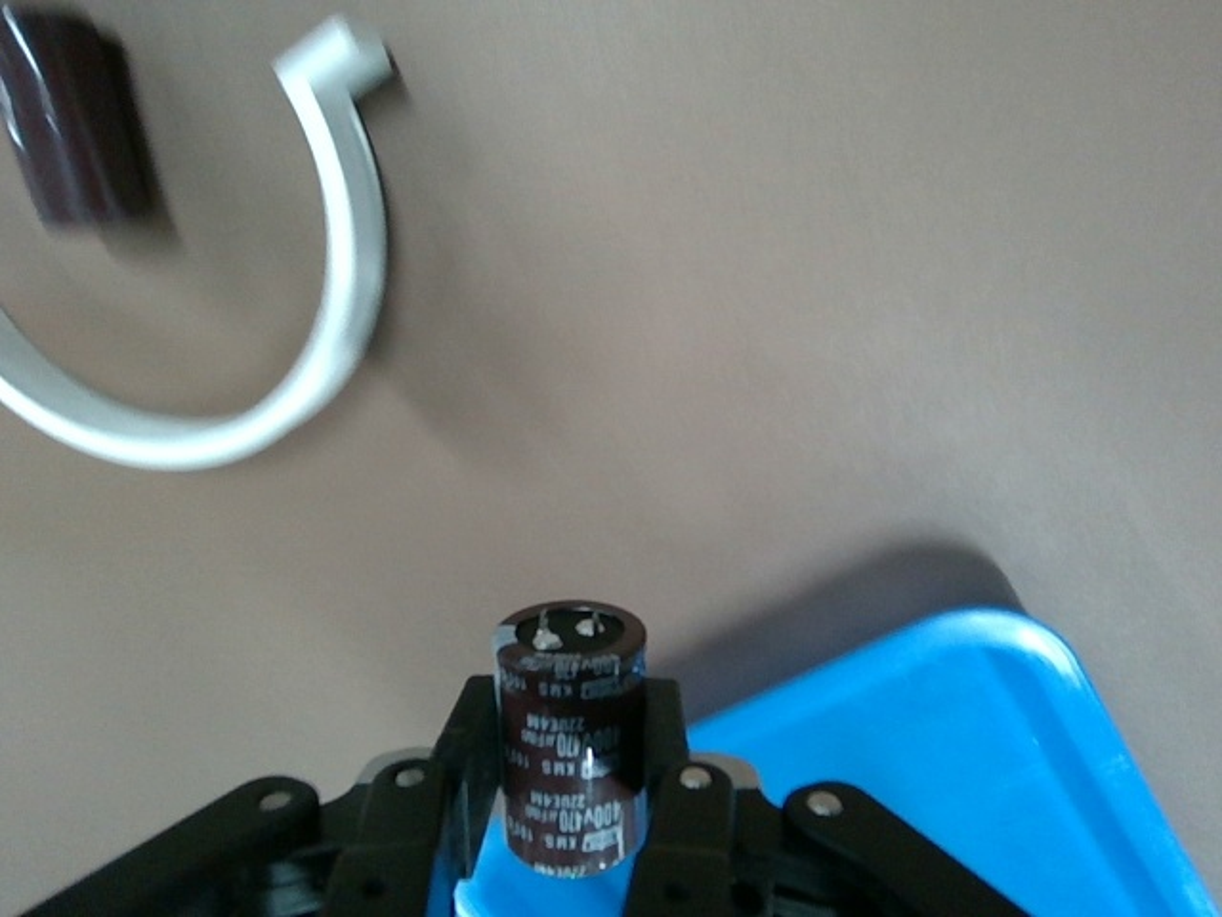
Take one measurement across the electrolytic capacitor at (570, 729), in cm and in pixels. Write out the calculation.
Real size: about 5.1 cm
Endpoints: (570, 602), (570, 875)
Size in pixels = 875 - 602 = 273 px
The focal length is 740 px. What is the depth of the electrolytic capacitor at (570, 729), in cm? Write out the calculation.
Distance from the camera = focal length * real size / size in pixels = 740 * 5.1 / 273 = 13.8 cm
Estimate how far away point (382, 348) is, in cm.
25.9
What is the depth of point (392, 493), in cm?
27.9
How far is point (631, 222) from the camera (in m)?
0.237
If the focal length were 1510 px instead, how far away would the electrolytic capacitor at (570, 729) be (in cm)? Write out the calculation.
Distance from the camera = focal length * real size / size in pixels = 1510 * 5.1 / 273 = 28.2 cm
